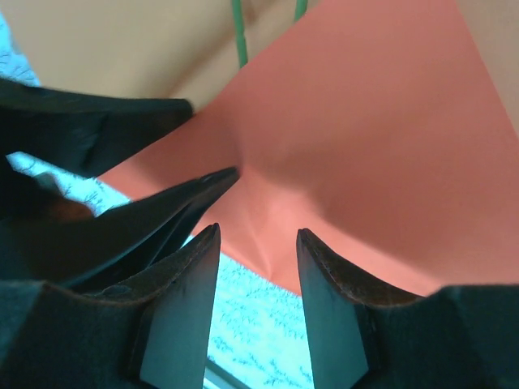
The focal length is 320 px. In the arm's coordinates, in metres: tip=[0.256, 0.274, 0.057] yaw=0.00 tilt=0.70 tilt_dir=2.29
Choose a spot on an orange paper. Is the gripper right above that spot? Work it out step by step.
Orange paper: pixel (366, 131)
Spot straight below the gripper: (290, 207)
Error right in the image ~ 0.036 m
Error up in the image ~ 0.044 m
Image right, in the arm's axes = (cos(yaw), sin(yaw)) = (cos(0.00), sin(0.00)) = (1.000, 0.000)
Image up, in the arm's axes = (-sin(yaw), cos(yaw)) = (0.000, 1.000)
Move = error right * image right + error up * image up = 0.036 * (1.000, 0.000) + 0.044 * (0.000, 1.000) = (0.036, 0.044) m
Target = tip + move = (0.256, 0.274) + (0.036, 0.044) = (0.292, 0.318) m
Distance to move = sqrt(0.036**2 + 0.044**2) = 0.057 m
Lined up (within 0.02 m)? 0.057 >= 0.02, so no
